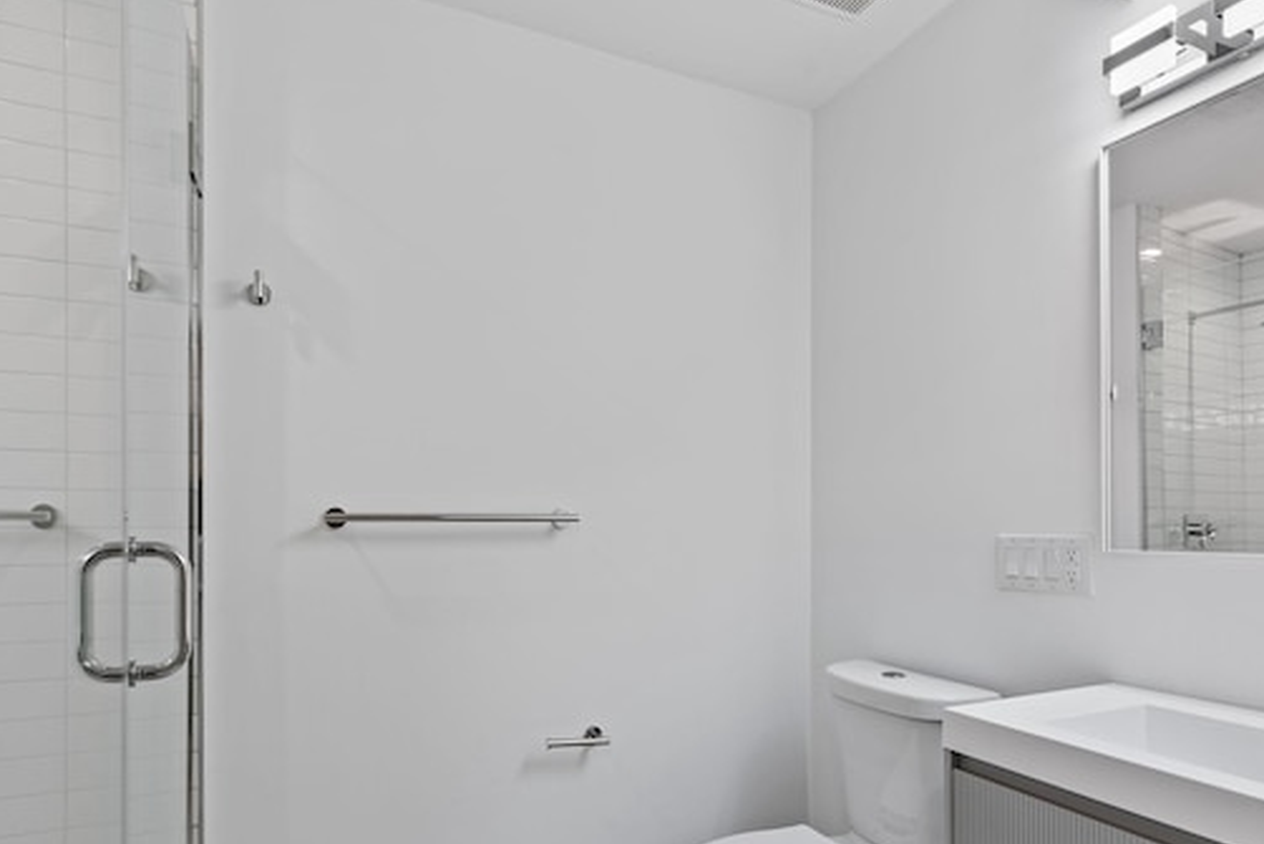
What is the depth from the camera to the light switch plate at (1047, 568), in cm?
162.1
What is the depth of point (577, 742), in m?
1.98
